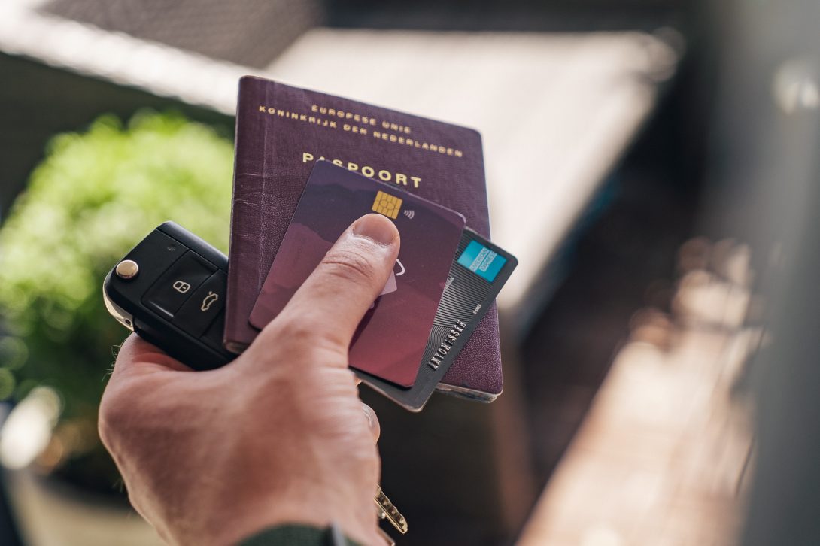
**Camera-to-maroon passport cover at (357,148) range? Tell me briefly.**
40.1 centimetres.

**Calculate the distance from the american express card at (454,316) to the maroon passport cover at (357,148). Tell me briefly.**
Around 6.9 centimetres.

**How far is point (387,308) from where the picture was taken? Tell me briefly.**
It's about 37.8 centimetres away.

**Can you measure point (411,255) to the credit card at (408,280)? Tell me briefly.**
About 0.9 centimetres apart.

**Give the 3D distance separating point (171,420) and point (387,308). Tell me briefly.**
approx 8.0 centimetres

